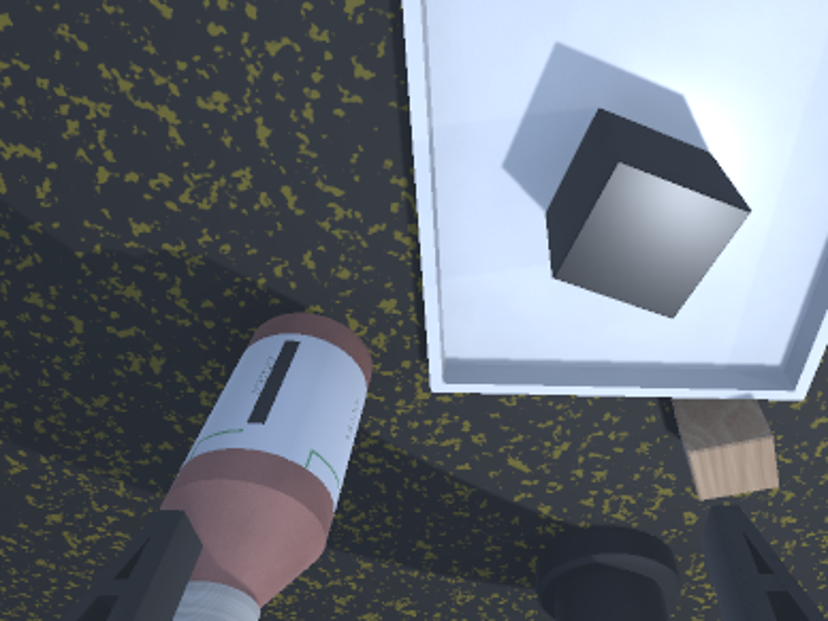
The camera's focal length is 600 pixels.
1. Moving forward 30 centimeters along where it's aimed, does the hand stay short of the block at pixel (726, 444)?
no
2. Tell me whether the jaws would still fall short of the tray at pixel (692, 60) once pushed 7 centimeters along their axis.
yes
3. How far does the cube at pixel (641, 216) sit to either side of the jaws in centimeters? Positive means right.
5
4. By how much, and which way, is the spot at (163, 378) off to the side of the gripper in centimeters? Use signs: + is right.
-16
